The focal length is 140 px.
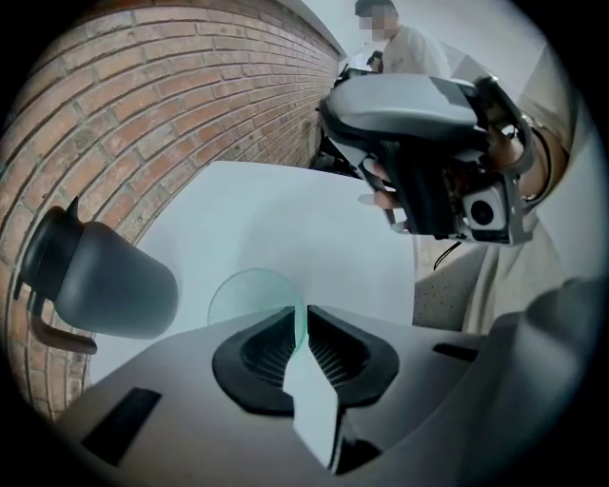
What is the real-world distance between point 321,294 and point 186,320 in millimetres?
212

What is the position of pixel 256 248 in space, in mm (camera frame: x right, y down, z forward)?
(-77, 13, 231)

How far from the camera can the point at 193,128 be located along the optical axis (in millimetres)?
293

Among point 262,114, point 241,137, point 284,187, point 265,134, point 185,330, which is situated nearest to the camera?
point 185,330

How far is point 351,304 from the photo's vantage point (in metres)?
0.182

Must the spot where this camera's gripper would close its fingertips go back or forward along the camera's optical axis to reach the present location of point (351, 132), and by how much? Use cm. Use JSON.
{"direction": "back", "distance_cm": 5.5}

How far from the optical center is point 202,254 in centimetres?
22.7

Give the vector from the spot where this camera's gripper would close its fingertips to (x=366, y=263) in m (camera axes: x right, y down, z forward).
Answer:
(0.092, -0.017, 0.102)

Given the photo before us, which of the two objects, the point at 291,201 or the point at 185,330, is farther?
the point at 291,201

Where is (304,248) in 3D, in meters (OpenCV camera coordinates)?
(0.004, 0.013, 0.229)

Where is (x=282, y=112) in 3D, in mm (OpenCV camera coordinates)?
(-120, -747, 668)

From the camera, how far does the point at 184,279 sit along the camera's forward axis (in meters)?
0.203

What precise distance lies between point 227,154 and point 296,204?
0.411 meters

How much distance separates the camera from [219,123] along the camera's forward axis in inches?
14.32

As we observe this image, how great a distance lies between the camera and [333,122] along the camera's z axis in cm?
5.6

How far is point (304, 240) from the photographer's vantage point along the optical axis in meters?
0.237

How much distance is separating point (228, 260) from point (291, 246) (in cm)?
10.7

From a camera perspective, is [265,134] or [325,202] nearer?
[325,202]

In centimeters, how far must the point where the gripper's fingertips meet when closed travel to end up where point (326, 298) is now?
8.7

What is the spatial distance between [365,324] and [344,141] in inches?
4.04

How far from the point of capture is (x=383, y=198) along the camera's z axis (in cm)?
10.2

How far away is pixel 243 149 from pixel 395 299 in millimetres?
696

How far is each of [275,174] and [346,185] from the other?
177 mm

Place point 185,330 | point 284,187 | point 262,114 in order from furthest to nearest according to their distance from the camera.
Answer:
point 262,114 → point 284,187 → point 185,330

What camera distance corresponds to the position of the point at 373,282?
7.72 inches

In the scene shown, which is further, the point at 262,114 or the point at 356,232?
the point at 262,114

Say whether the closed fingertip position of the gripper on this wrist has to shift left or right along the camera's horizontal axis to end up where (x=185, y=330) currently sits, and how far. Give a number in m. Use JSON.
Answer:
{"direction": "left", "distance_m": 0.188}
